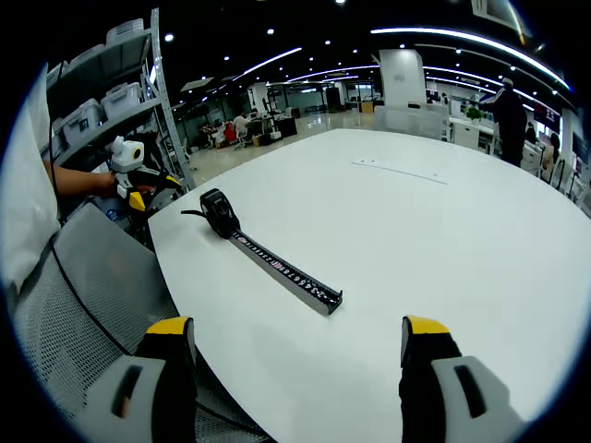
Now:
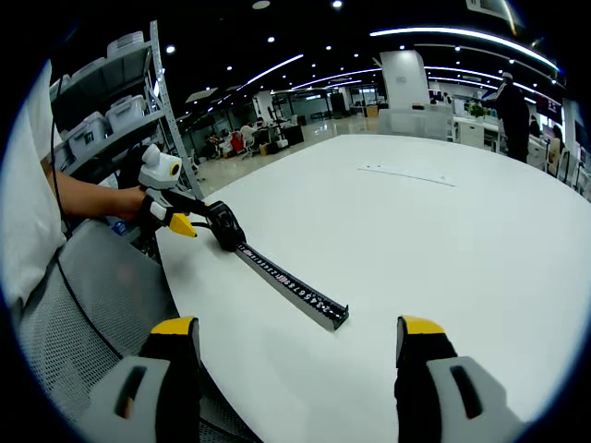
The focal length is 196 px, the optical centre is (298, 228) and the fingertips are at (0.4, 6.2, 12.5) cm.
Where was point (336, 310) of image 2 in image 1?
[330, 295]
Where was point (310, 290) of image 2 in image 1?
[305, 276]
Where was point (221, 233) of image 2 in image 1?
[216, 220]
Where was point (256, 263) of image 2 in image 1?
[250, 250]
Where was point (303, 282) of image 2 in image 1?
[297, 269]
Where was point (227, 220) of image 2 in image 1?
[223, 207]
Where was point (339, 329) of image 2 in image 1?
[333, 313]
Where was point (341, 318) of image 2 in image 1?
[335, 303]
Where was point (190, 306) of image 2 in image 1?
[185, 292]
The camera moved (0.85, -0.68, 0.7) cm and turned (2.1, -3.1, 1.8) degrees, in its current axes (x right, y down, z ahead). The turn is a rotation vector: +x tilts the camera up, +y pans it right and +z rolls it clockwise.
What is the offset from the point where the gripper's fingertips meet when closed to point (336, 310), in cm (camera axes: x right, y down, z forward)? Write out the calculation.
In image 1: (330, 295)
Lens distortion: small
Corrected for the turn = (330, 295) rotated by (-2.1, 3.1, -1.8) degrees = (344, 303)
Shift in x = 344 - 336 = 8 px, too small to triangulate
Depth: about 19.3 cm
Right of the camera: about 4.0 cm
Down from the camera: about 8.8 cm
Offset = (right, down, depth) - fingertips = (4.0, 8.8, 19.3) - (0.4, 6.2, 12.5) = (3.6, 2.6, 6.8) cm
Would the fingertips close on that exact spot? no
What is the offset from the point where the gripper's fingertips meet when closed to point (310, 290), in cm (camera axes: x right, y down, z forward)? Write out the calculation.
In image 1: (305, 276)
Lens distortion: small
Corrected for the turn = (305, 276) rotated by (-2.1, 3.1, -1.8) degrees = (317, 283)
Shift in x = 317 - 310 = 7 px, too small to triangulate
Depth: about 22.7 cm
Right of the camera: about 1.5 cm
Down from the camera: about 7.5 cm
Offset = (right, down, depth) - fingertips = (1.5, 7.5, 22.7) - (0.4, 6.2, 12.5) = (1.1, 1.3, 10.2) cm
Would the fingertips close on that exact spot? no
